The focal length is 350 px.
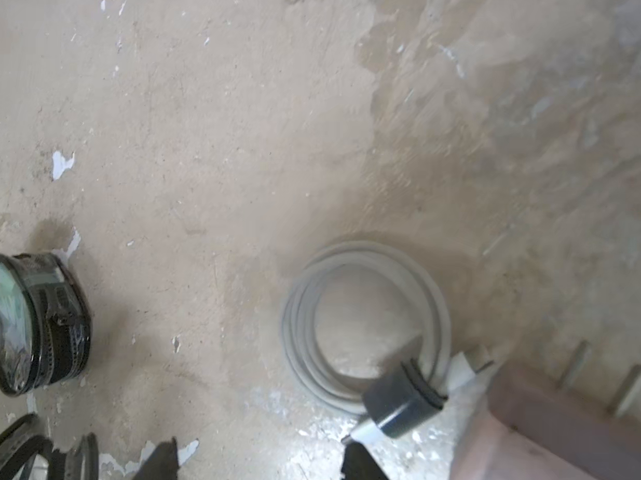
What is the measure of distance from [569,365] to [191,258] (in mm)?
170

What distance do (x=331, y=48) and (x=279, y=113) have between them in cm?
3.5

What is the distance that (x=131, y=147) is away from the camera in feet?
0.708

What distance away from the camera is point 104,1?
0.233m

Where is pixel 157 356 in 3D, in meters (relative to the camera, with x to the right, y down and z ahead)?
(-0.101, 0.067, 0.199)

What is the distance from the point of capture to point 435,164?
0.496 feet

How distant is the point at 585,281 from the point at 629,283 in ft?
0.034

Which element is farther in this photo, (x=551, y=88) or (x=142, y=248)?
(x=142, y=248)

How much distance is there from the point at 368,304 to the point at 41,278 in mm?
220

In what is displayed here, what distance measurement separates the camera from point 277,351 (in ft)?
0.559

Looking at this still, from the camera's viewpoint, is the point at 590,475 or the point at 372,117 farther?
the point at 372,117

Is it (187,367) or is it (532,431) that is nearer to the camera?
(532,431)

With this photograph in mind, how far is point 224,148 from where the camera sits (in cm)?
18.8

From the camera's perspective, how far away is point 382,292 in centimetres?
15.5

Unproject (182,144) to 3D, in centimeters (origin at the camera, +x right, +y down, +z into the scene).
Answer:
(-8.2, -5.3, 19.9)

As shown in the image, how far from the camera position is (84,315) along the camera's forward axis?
21.9cm

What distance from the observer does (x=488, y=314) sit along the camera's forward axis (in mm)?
142

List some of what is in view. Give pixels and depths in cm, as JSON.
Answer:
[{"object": "pink plug", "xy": [559, 466], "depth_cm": 11.0}]
